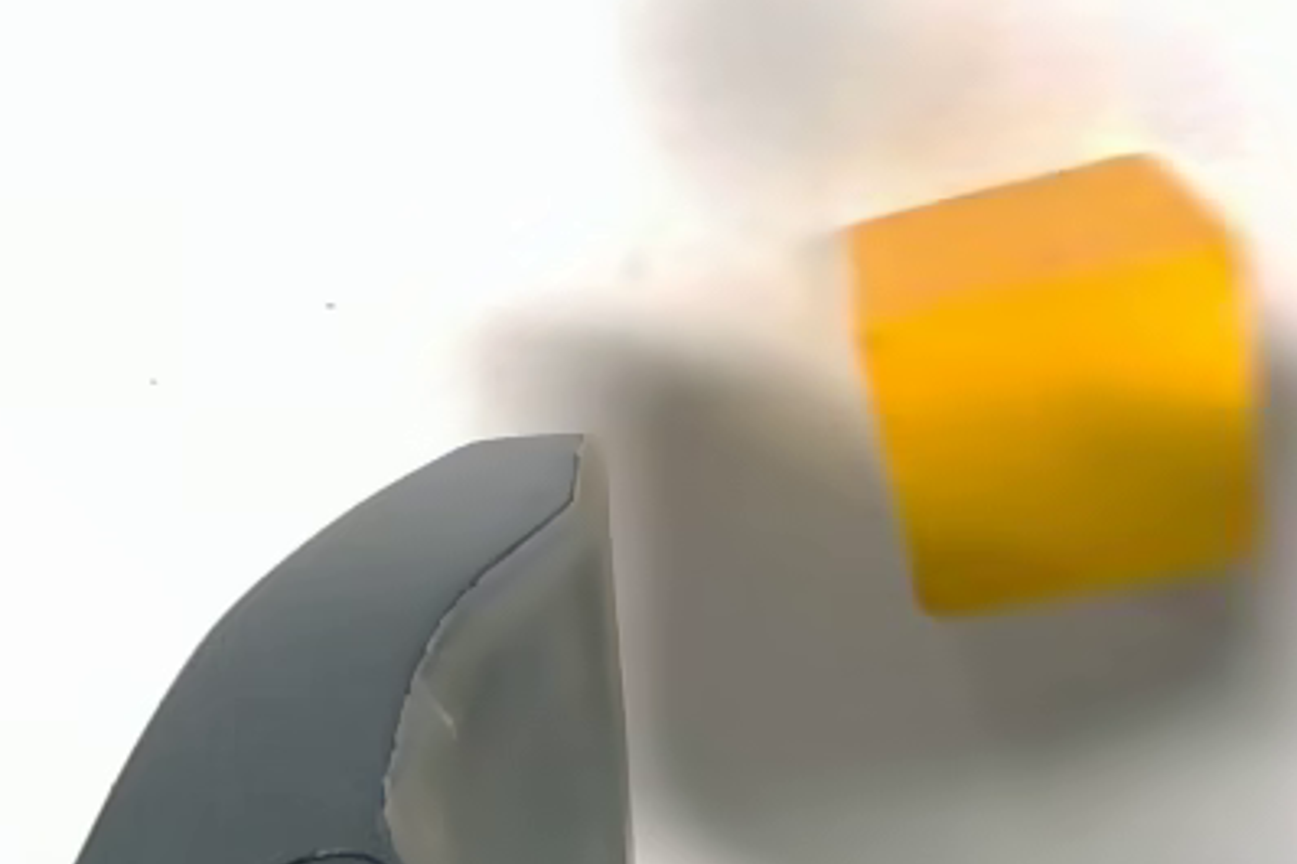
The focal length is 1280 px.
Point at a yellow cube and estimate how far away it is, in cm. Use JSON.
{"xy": [1050, 327], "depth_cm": 13.7}
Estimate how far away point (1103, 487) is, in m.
0.145
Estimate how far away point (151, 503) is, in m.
0.212
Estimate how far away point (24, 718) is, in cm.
24.0
